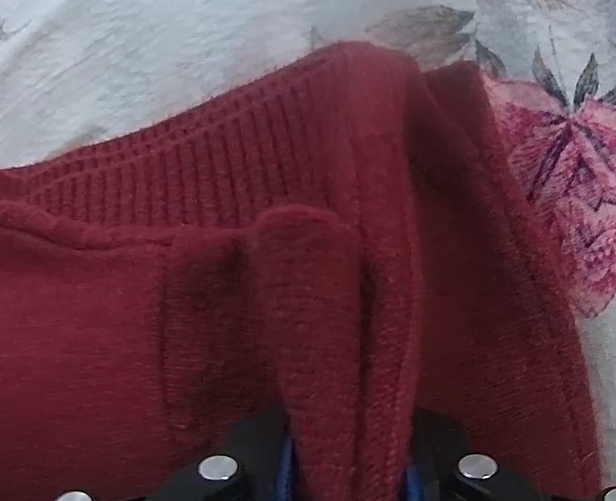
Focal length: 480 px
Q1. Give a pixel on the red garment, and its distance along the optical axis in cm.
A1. (48, 348), 14.0 cm

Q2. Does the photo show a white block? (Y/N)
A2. N

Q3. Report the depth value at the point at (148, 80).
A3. I'd say 20.7 cm.

